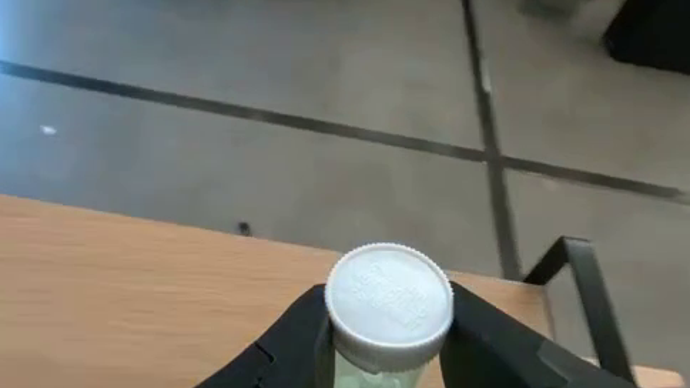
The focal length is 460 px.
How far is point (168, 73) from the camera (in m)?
1.879
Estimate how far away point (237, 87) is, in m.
1.893
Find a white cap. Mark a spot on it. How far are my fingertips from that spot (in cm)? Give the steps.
Where the fingertips would meet: at (391, 301), depth ≈ 10.9 cm
White cap: at (388, 294), depth ≈ 9.3 cm
Ahead = object depth − fingertip depth = 9.3 − 10.9 = -1.6 cm
Right of the fingertips ≈ -0.2 cm
Down from the fingertips ≈ -0.4 cm
Straight-line distance = √(ahead² + right² + down²) = √((-1.6)² + (-0.2)² + (-0.4)²) = 1.7 cm
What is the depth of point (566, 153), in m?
2.002
